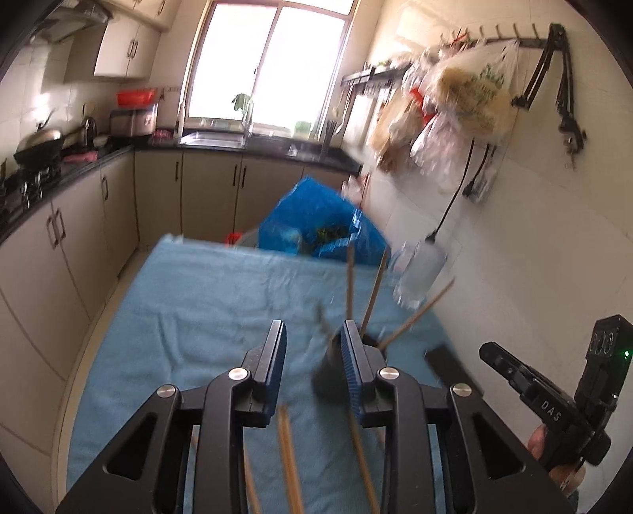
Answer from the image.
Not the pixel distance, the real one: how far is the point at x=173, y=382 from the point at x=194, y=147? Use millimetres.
1308 mm
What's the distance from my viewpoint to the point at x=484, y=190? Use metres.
0.532 m
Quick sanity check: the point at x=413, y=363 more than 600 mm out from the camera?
no
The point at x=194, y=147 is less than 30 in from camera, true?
no
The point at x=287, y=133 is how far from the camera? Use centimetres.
173.4 cm
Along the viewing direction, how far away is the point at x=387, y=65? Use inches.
33.0 in
